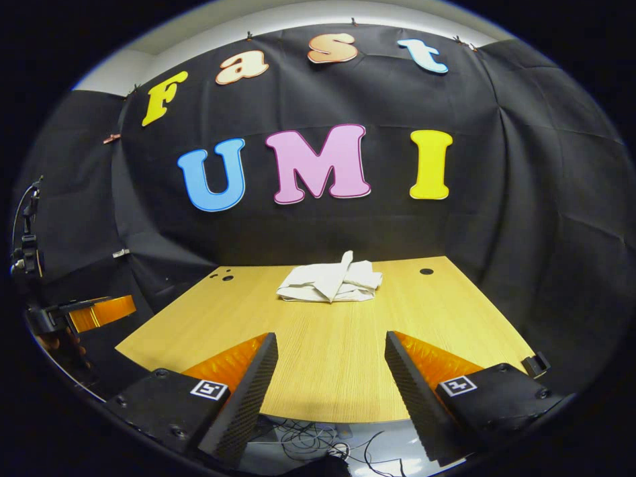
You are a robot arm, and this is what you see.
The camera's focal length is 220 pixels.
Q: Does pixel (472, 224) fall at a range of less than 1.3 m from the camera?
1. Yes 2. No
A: 1
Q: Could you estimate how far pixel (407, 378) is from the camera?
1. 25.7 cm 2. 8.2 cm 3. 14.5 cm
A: 2
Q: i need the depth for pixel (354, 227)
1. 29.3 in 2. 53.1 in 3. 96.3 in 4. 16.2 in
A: 1
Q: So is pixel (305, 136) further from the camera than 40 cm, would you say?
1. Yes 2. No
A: 1
